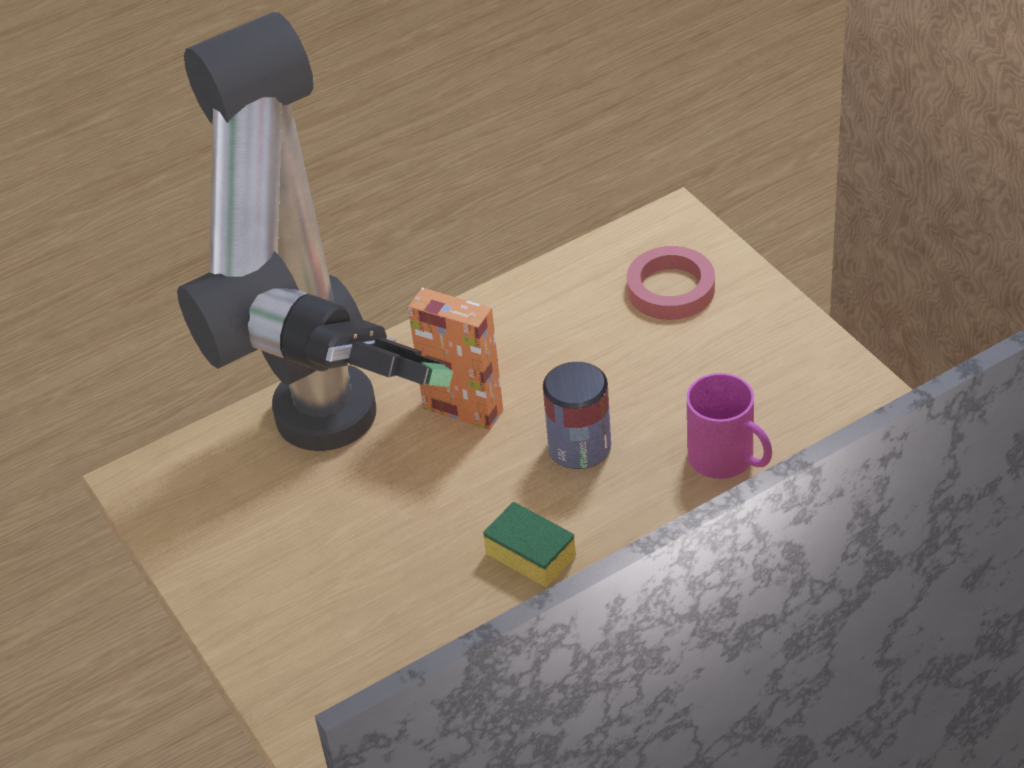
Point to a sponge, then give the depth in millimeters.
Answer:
(529, 544), 2233 millimeters

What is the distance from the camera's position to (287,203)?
7.162 ft

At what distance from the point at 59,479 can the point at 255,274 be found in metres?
1.74

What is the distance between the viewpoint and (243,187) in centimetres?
207.1

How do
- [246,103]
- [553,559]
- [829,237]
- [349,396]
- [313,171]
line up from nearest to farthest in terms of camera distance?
[246,103]
[553,559]
[349,396]
[829,237]
[313,171]

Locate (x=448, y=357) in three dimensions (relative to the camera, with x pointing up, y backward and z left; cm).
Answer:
(3.1, -235.1, 7.3)

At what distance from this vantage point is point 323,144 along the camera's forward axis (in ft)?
14.15

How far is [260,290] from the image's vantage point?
2065mm

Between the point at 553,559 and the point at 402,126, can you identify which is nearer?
the point at 553,559

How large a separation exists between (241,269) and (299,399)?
34.6 cm

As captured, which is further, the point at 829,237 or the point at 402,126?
the point at 402,126

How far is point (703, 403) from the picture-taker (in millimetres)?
2340

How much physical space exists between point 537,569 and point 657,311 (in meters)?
0.44

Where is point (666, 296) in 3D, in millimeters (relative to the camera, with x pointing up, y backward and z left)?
(108, -2514, -191)

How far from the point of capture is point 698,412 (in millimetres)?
2344

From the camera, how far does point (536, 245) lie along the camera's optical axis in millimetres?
4039

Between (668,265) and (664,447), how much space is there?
307 mm

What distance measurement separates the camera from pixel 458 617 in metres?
2.22
